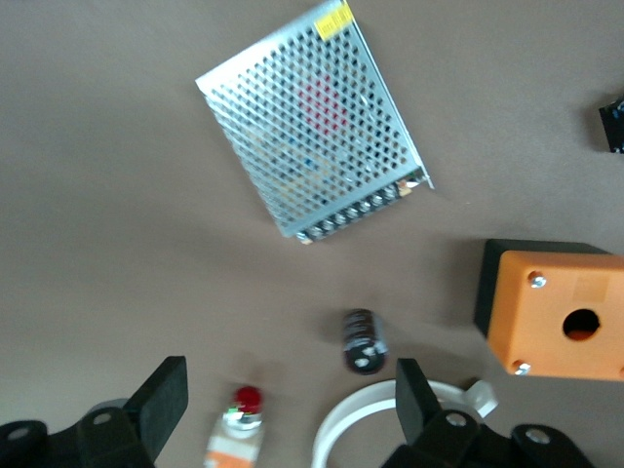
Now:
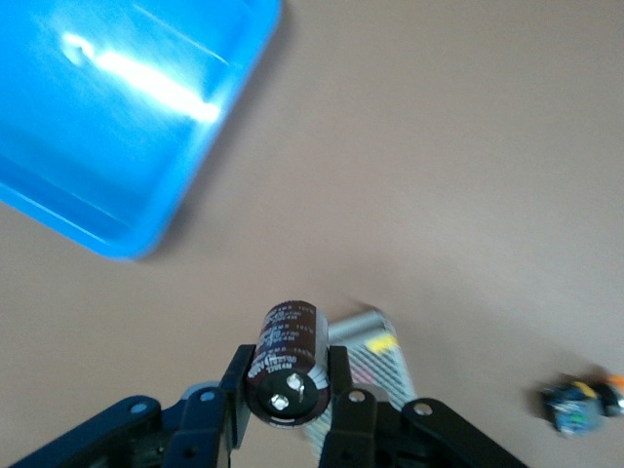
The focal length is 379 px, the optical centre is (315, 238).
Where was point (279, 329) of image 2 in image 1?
moved
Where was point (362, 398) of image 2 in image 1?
on the gripper
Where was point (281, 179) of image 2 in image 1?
out of view
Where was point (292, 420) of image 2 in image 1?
moved
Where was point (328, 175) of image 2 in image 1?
out of view
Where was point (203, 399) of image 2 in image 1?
on the gripper
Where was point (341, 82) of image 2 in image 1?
out of view
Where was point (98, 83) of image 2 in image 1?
out of view
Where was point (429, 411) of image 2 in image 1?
on the gripper
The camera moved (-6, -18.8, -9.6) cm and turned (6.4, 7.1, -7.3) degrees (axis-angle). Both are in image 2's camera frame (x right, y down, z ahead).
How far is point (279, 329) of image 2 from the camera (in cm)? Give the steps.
In image 1: it moved, so can't triangulate
Estimated depth: about 15.4 cm
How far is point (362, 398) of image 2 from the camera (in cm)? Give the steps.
In image 1: it moves with the camera, so can't triangulate
Estimated depth: about 11.7 cm
